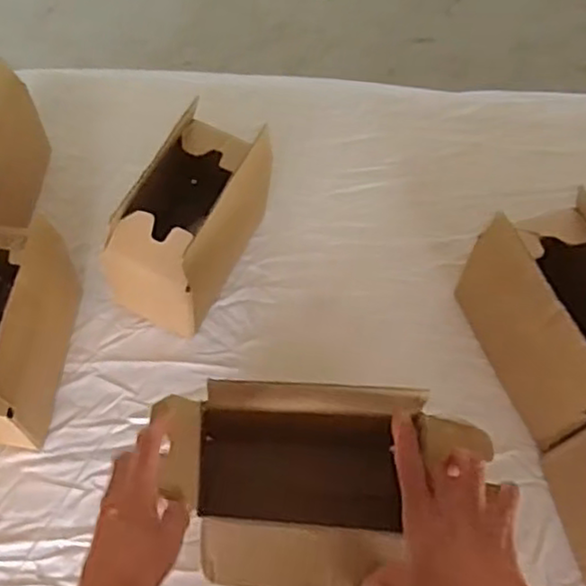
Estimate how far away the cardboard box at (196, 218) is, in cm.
69.2
